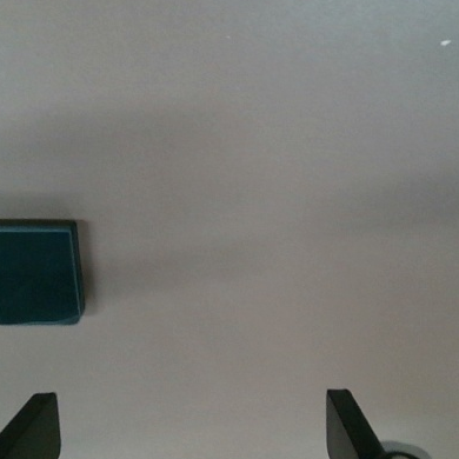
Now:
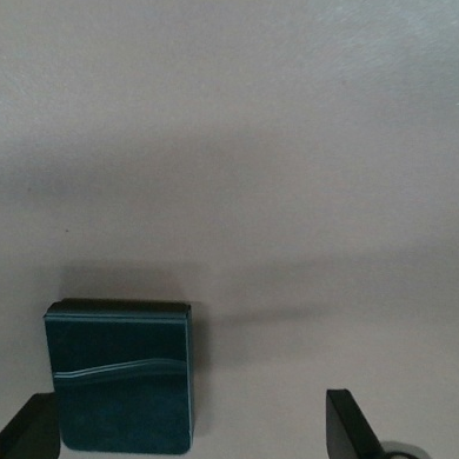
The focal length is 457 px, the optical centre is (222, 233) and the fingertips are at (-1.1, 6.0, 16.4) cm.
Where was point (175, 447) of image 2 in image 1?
[68, 319]
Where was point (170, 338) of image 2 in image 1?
[60, 242]
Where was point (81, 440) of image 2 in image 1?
[4, 316]
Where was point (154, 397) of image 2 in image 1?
[54, 285]
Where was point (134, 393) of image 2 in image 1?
[39, 282]
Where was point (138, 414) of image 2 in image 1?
[43, 297]
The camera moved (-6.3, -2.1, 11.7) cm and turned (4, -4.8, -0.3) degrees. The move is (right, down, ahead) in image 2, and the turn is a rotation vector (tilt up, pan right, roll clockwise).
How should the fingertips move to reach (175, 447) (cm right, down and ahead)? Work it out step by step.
In image 1: (68, 319)
Lens distortion: small
With the camera's turn undone = (68, 319) rotated by (-4, 4.8, 0.3) degrees = (107, 349)
Parallax in y = 349 - 447 = -98 px
Pixels from centre = 349 - 233 = 116 px
Depth = (focal length · move down - pixels from centre · move ahead) / parallax = (457 · (-2.1) - 116 · 11.7) / (-98) = (-959.7 - 1357.2) / (-98) = -2316.9 / (-98) = 23.6 cm
Right of the camera = (x - centre x) · depth / focal length = (175 - 222) · 23.6 / 457 = -2.4 cm
Down from the camera = (y - centre y) · depth / focal length = (447 - 233) · 23.6 / 457 = 11.1 cm
Offset = (right, down, depth) - fingertips = (-2.4, 11.1, 23.6) - (-1.1, 6.0, 16.4) = (-1.3, 5.1, 7.2) cm
Would closing now pinch that exact spot? no
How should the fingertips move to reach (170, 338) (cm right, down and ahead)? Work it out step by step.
In image 1: (60, 242)
Lens distortion: small
With the camera's turn undone = (60, 242) rotated by (-4, 4.8, 0.3) degrees = (101, 273)
Parallax in x = 101 - 170 = -69 px
Pixels from centre = 101 - 222 = -121 px
Depth = (focal length · move right - pixels from centre · move ahead) / parallax = (457 · (-6.3) - (-121) · 11.7) / (-69) = (-2879.1 - (-1415.7)) / (-69) = -1463.4 / (-69) = 21.2 cm
Right of the camera = (x - centre x) · depth / focal length = (170 - 222) · 21.2 / 457 = -2.4 cm
Down from the camera = (y - centre y) · depth / focal length = (338 - 233) · 21.2 / 457 = 4.9 cm
Offset = (right, down, depth) - fingertips = (-2.4, 4.9, 21.2) - (-1.1, 6.0, 16.4) = (-1.3, -1.1, 4.8) cm
Would closing now pinch that exact spot? no
